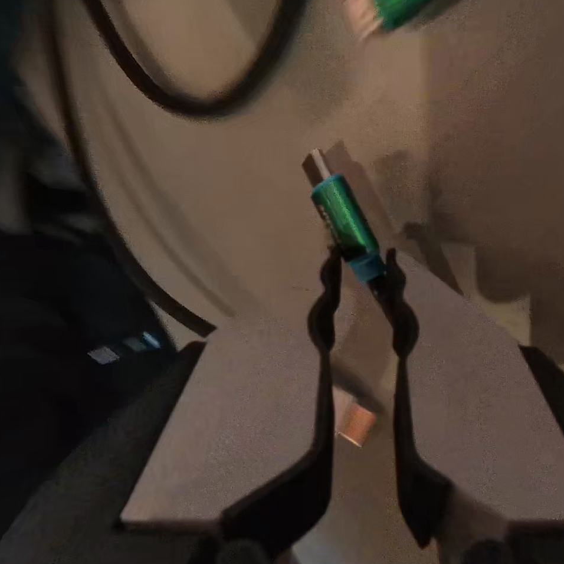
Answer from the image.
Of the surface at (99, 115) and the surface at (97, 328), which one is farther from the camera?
The surface at (97, 328)
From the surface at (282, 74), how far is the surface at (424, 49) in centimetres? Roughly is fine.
About 6cm
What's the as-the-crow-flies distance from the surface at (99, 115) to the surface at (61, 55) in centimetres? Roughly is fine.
About 4cm
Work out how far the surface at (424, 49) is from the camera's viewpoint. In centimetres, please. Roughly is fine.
About 13cm
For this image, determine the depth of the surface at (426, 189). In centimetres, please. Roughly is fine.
About 14cm
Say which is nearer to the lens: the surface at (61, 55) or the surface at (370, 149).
The surface at (370, 149)
